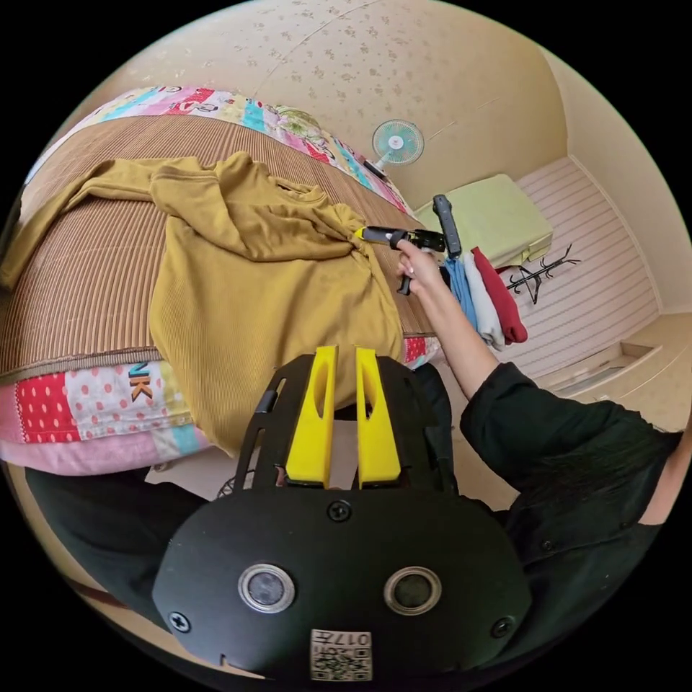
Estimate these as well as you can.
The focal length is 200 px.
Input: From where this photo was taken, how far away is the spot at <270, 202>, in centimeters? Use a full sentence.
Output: From where the picture was taken, the spot at <270, 202> is about 30 centimeters away.
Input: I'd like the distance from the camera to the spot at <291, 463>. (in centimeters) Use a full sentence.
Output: The z-distance from the camera to the spot at <291, 463> is 6 centimeters.
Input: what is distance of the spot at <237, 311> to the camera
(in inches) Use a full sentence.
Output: From where the picture was taken, the spot at <237, 311> is about 8 inches away.
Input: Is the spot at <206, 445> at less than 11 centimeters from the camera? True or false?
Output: False
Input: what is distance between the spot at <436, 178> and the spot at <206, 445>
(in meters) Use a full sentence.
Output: From the spot at <436, 178> to the spot at <206, 445> it is 2.29 meters.
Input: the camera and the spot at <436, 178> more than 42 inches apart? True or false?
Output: True
